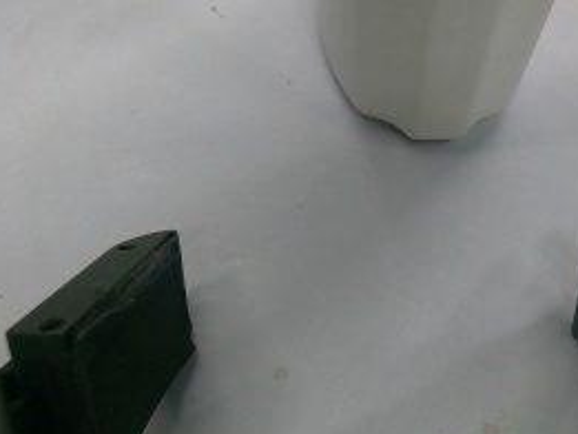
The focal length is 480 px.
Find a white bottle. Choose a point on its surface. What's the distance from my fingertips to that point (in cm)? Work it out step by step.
Where the fingertips would meet: pixel (395, 274), depth ~ 11.2 cm
White bottle: pixel (428, 56), depth ~ 10.1 cm
Ahead = object depth - fingertip depth = 10.1 - 11.2 = -1.1 cm
Right of the fingertips ~ 0.6 cm
Down from the fingertips ~ -4.6 cm
Straight-line distance = sqrt(ahead**2 + right**2 + down**2) = sqrt((-1.1)**2 + 0.6**2 + (-4.6)**2) = 4.8 cm
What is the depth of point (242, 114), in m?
0.128
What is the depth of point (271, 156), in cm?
12.2
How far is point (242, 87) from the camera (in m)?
0.132
